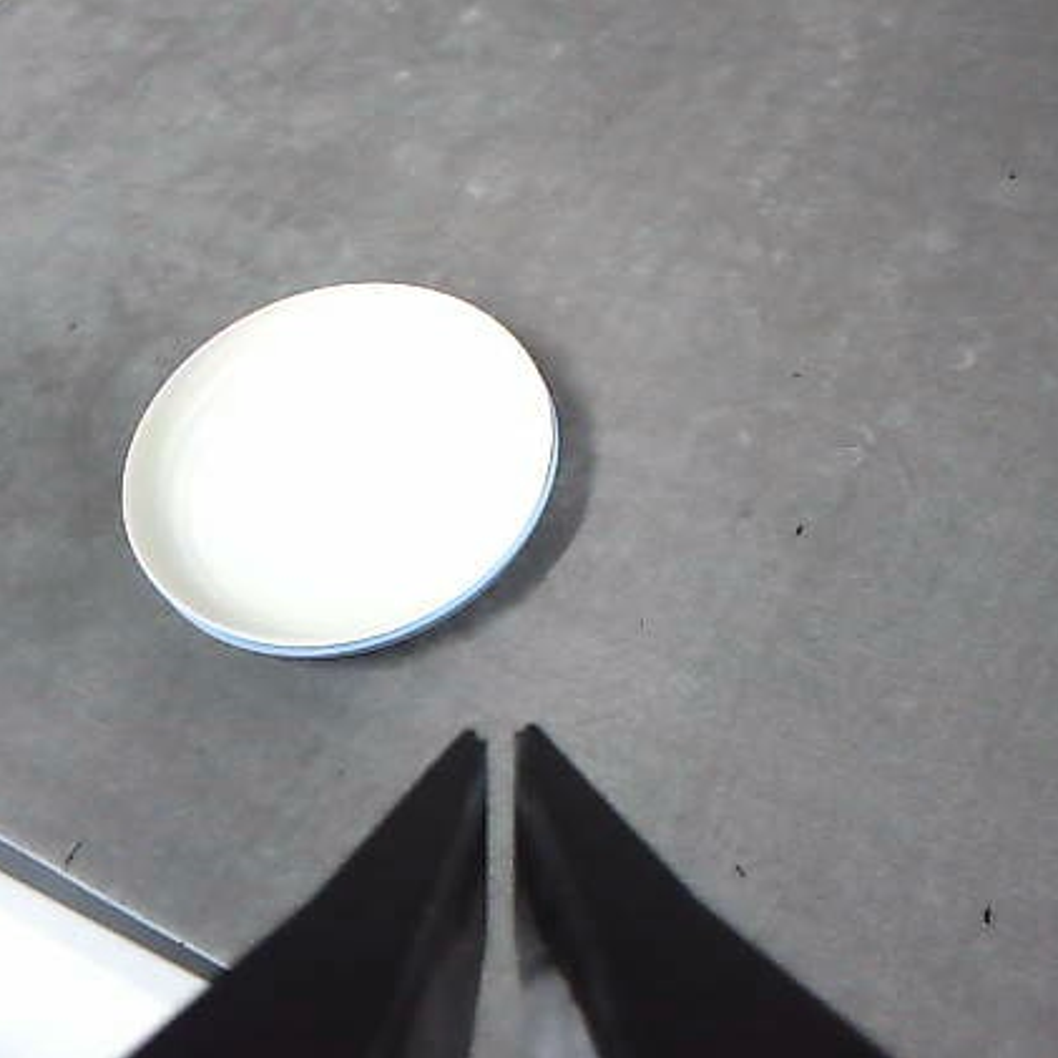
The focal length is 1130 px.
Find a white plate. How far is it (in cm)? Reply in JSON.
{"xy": [338, 471], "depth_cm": 54.2}
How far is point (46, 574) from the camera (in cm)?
55.8
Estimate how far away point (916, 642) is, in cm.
44.3
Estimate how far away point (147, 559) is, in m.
0.513
